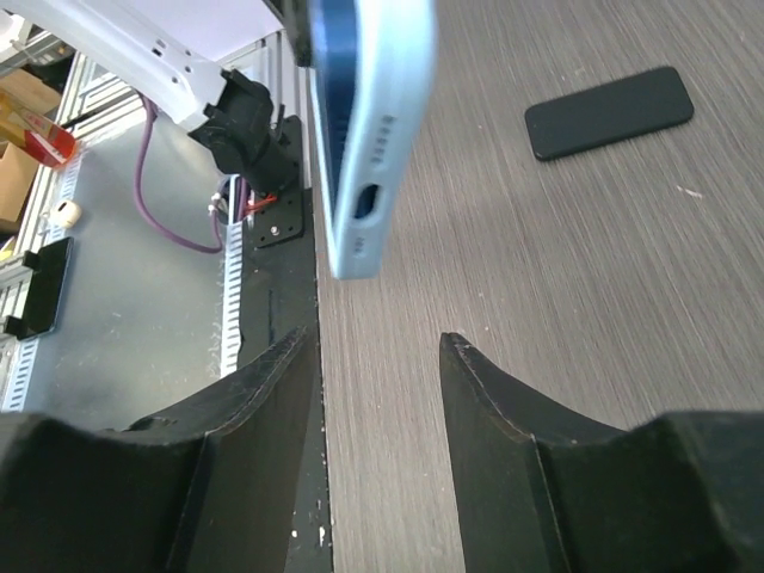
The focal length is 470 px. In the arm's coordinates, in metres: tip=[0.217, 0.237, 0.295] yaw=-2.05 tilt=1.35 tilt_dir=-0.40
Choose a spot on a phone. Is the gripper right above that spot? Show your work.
Phone: pixel (648, 102)
Spot straight below the gripper: (500, 449)
Offset right in the image ≈ 0.178 m
Offset up in the image ≈ 0.310 m
Image right, in the arm's axes = (cos(yaw), sin(yaw)) = (cos(-2.05), sin(-2.05)) = (-0.461, -0.887)
Image up, in the arm's axes = (-sin(yaw), cos(yaw)) = (0.887, -0.461)
Move = offset right × image right + offset up × image up = 0.178 × (-0.461, -0.887) + 0.310 × (0.887, -0.461) = (0.193, -0.301) m
New position = tip + move = (0.217, 0.237) + (0.193, -0.301) = (0.410, -0.064) m
Length of the move = √(0.193² + (-0.301)²) = 0.358 m
Lined up (within 0.02 m)? 0.358 ≥ 0.02, so no
